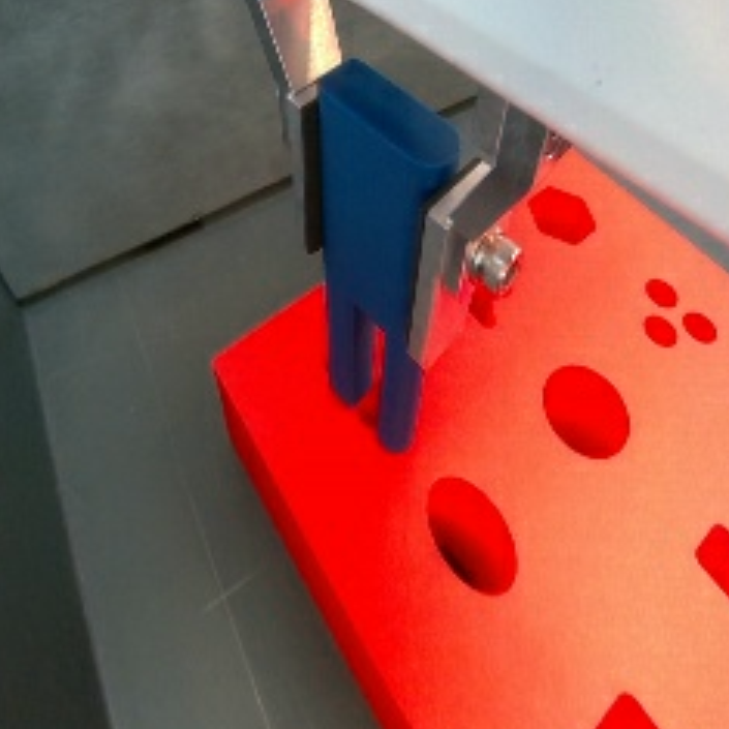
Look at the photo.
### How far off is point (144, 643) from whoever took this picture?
around 19.8 centimeters

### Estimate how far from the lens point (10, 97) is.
around 26.2 centimeters

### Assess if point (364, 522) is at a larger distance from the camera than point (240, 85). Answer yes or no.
no

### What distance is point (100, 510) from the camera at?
around 22.4 centimeters

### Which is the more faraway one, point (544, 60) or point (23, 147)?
point (23, 147)

